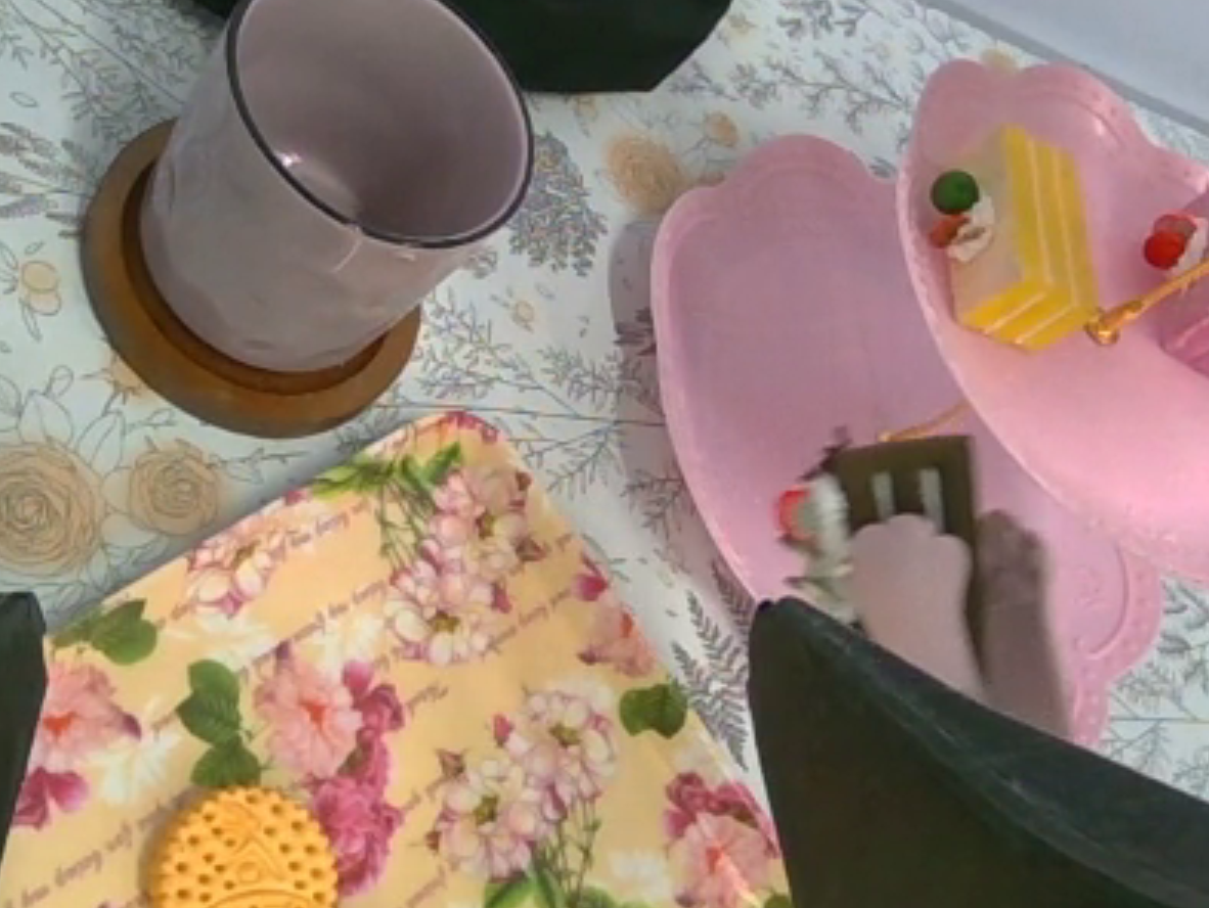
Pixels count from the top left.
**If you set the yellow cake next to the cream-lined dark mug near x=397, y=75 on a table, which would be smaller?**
the yellow cake

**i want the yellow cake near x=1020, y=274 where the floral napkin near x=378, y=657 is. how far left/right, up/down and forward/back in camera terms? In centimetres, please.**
left by 19.1 cm, then down by 11.3 cm, then back by 1.0 cm

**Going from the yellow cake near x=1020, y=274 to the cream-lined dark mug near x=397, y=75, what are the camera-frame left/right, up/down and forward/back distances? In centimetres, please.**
left by 18.6 cm, then up by 5.6 cm, then back by 1.1 cm

